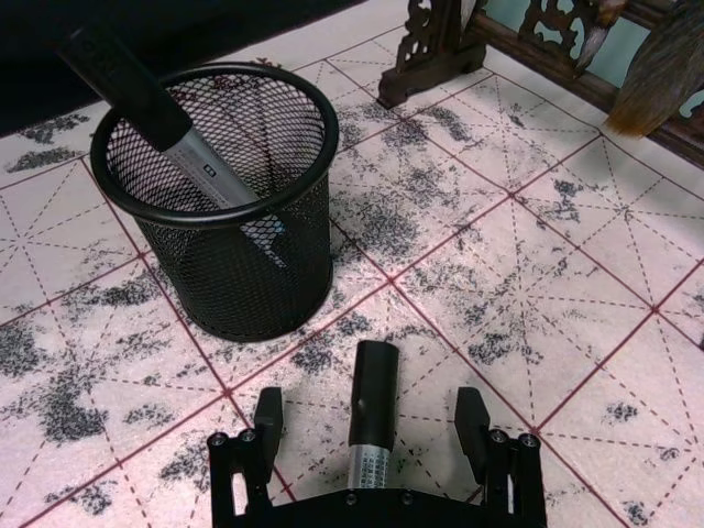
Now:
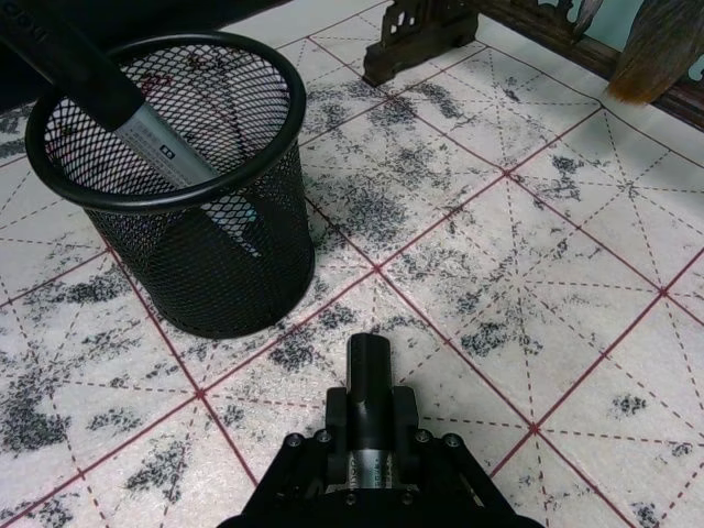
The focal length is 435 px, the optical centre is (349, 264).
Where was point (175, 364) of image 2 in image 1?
[203, 365]
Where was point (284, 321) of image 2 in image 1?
[304, 327]
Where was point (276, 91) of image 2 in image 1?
[308, 119]
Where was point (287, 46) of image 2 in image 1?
[306, 68]
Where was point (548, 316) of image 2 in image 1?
[548, 329]
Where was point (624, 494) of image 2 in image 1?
[616, 493]
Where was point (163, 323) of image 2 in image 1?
[191, 327]
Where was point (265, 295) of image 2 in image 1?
[290, 303]
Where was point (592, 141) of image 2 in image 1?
[591, 166]
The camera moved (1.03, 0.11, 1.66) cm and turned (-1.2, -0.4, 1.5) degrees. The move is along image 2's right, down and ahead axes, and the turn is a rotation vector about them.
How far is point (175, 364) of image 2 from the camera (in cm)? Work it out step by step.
Same point in image 1: (203, 365)
Lens distortion: small
Corrected for the turn = (203, 365) rotated by (1.2, 0.4, -1.5) degrees = (210, 359)
Disparity in x = 210 − 175 = 35 px
Pixels from centre = 210 − 349 = -139 px
Depth = (focal length × move right − pixels from centre × move ahead) ÷ disparity = (435 × 1.03 − (-139) × 1.66) ÷ 35 = (448.05 − (-230.74)) ÷ 35 = 678.79 ÷ 35 = 19.4 cm
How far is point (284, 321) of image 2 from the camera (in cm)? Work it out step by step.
Same point in image 1: (304, 327)
Lens distortion: small
Corrected for the turn = (304, 327) rotated by (1.2, 0.4, -1.5) degrees = (309, 319)
Disparity in x = 309 − 284 = 25 px
Pixels from centre = 309 − 349 = -40 px
Depth = (focal length × move right − pixels from centre × move ahead) ÷ disparity = (435 × 1.03 − (-40) × 1.66) ÷ 25 = (448.05 − (-66.4)) ÷ 25 = 514.45 ÷ 25 = 20.6 cm
